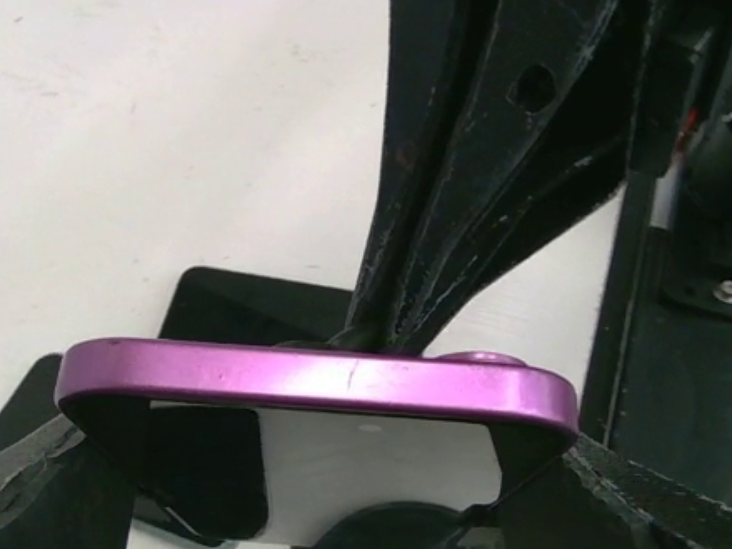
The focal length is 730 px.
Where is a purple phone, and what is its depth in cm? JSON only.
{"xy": [381, 429], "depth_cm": 10.0}
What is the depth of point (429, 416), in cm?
9.4
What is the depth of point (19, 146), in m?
0.509
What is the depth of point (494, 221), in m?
0.171
